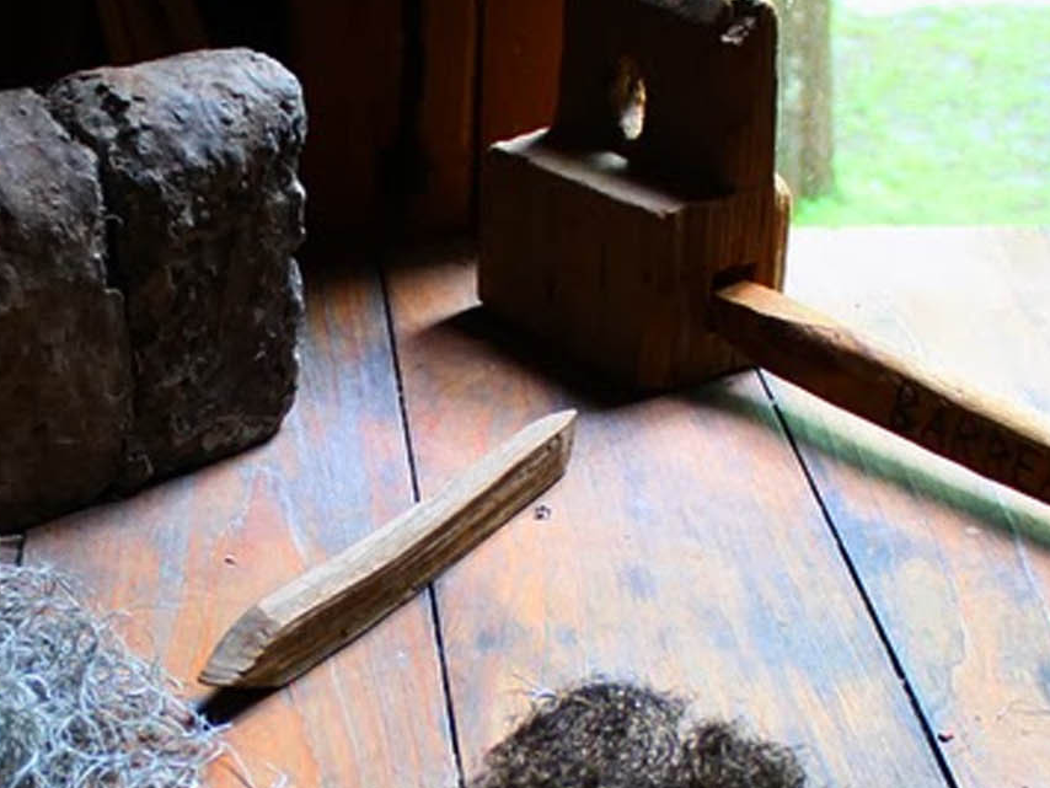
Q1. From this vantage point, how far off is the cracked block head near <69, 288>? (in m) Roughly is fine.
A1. Close to 1.15 m.

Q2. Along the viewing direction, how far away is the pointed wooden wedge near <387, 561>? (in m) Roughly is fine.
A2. It's about 1.13 m away.

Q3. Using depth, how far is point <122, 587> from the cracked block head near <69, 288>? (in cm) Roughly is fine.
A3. That's roughly 11 cm.

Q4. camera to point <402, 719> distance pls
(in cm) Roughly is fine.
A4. The camera is 108 cm from point <402, 719>.

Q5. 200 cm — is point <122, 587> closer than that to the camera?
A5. yes

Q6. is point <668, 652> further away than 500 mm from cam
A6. yes

